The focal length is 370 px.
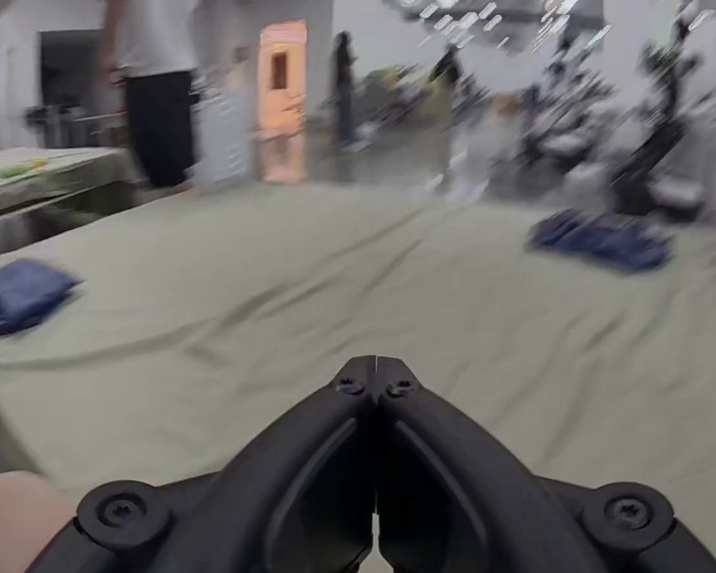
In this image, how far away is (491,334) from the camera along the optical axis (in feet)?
1.76

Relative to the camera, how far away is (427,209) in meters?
1.06

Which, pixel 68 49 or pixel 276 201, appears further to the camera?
pixel 68 49

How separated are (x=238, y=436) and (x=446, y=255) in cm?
56.7

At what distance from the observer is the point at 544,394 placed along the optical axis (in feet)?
1.38

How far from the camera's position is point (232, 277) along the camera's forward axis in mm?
691

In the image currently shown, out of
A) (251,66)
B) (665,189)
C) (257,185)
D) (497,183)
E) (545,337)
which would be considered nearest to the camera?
(545,337)

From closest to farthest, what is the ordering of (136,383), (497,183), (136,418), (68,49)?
(136,418)
(136,383)
(497,183)
(68,49)

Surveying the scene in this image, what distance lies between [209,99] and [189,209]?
200.5cm

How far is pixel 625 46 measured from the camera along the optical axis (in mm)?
3830

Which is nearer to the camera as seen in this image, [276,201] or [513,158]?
[276,201]

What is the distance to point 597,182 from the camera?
114.76 inches

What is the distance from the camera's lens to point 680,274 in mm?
637

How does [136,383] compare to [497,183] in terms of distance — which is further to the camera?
[497,183]

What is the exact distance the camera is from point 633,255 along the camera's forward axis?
682mm

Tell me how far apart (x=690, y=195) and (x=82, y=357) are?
10.176ft

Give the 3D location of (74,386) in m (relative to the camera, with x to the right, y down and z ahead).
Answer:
(-0.376, 0.154, 0.397)

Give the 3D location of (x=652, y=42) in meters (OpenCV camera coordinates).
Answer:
(4.571, -3.472, 3.499)

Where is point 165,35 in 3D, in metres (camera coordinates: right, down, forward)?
(-0.757, -0.902, 1.047)

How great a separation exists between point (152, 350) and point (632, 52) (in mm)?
6655

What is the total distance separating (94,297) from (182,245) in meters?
0.27

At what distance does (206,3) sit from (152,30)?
760.4 cm

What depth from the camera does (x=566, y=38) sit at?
9.759 feet
